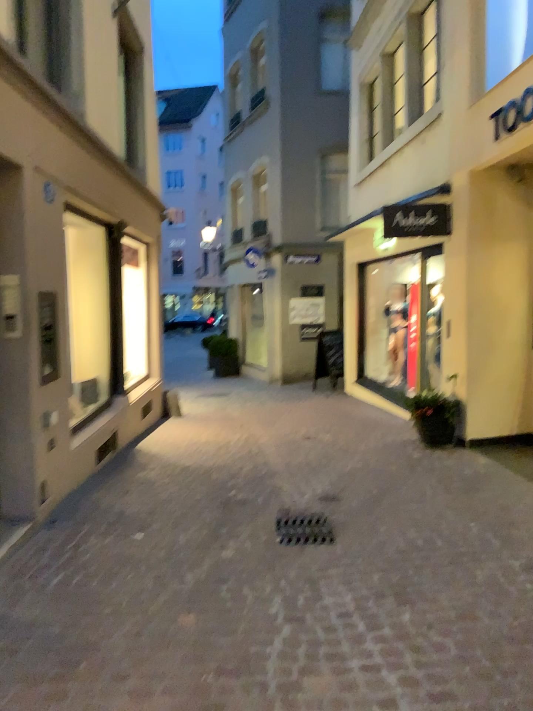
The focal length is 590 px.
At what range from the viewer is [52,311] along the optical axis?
440cm

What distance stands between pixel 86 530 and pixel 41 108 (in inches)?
114

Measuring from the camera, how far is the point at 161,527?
3898 mm

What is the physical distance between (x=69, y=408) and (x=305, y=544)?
2.11m

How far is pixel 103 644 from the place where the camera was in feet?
8.10

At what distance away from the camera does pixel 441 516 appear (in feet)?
13.2

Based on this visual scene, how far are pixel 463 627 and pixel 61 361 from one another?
3.26 metres

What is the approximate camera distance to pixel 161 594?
2.95 metres

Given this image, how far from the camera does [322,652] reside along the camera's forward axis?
7.88 ft

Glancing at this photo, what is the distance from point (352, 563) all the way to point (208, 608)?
96 cm

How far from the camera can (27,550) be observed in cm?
358

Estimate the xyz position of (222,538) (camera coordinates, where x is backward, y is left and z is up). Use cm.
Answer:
(-376, 28, -122)

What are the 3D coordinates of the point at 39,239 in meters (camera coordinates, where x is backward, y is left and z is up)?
(-4.12, 1.58, 0.76)

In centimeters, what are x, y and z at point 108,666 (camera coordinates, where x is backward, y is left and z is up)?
(-231, 61, -125)

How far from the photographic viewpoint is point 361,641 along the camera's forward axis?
2482 millimetres

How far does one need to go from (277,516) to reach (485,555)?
55.2 inches

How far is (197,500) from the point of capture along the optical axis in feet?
14.6
